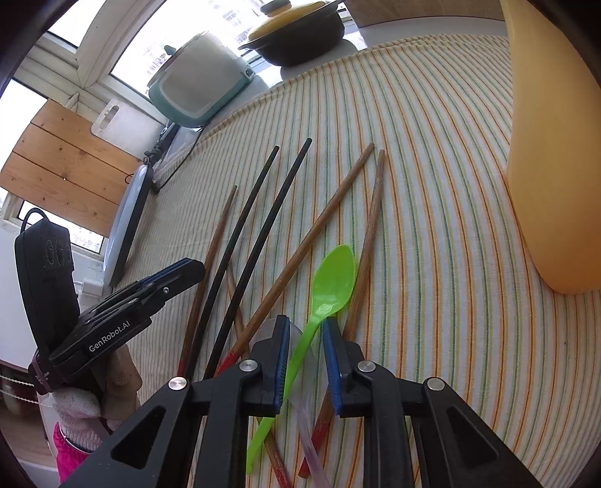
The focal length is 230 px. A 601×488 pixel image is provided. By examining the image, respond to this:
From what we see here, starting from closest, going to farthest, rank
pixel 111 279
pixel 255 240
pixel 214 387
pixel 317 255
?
pixel 214 387, pixel 317 255, pixel 255 240, pixel 111 279

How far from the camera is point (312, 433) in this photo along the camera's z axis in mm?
109

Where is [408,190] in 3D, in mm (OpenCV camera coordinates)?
(65, -43, 126)

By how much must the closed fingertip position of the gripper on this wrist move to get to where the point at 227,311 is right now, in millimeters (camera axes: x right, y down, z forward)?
(-56, 0, 30)

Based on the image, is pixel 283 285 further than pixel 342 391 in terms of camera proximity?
Yes

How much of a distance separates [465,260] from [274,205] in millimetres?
134

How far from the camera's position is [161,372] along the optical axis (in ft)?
0.65

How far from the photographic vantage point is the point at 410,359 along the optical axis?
0.10 meters

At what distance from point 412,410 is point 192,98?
18.31 inches

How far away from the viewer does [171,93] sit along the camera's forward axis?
262 millimetres

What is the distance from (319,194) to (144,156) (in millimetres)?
627

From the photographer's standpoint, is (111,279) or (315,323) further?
(111,279)

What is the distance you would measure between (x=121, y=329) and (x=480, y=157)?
24.8 centimetres

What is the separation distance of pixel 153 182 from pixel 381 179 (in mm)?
421

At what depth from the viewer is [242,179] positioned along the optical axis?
0.21 m

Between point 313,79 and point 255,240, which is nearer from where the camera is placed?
point 255,240

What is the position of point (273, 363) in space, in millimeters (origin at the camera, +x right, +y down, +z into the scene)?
(-11, 38, 80)

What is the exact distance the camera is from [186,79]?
0.26m

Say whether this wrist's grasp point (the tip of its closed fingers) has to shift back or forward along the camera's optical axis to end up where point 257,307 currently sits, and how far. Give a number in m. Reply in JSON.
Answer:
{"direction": "forward", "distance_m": 0.028}

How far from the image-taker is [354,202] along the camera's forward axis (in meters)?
0.14

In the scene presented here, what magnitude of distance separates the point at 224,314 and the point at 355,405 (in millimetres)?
135

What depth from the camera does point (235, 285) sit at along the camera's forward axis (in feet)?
0.56

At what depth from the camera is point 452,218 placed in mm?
108

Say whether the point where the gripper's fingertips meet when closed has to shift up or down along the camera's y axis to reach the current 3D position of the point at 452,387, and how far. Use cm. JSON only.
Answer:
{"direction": "down", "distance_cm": 2.6}

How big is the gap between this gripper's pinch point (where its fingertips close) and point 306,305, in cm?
1.4

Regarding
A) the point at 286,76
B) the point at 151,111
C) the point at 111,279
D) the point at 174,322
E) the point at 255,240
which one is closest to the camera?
the point at 255,240

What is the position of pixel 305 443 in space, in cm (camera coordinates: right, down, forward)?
(0.2, 10.9, 10.6)
